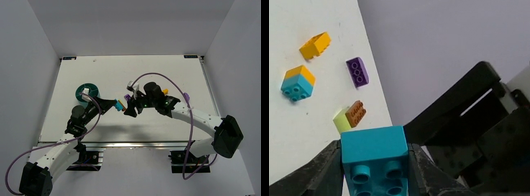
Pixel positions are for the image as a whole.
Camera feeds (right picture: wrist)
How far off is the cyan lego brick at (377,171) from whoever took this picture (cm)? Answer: 13.6 cm.
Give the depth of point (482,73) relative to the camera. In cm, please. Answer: 22.5 cm.
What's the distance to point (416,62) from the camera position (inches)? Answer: 33.4 in.
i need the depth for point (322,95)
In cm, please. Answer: 50.3 cm.
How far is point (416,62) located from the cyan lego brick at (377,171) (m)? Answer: 0.727 m.
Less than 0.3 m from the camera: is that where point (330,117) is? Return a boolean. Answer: False
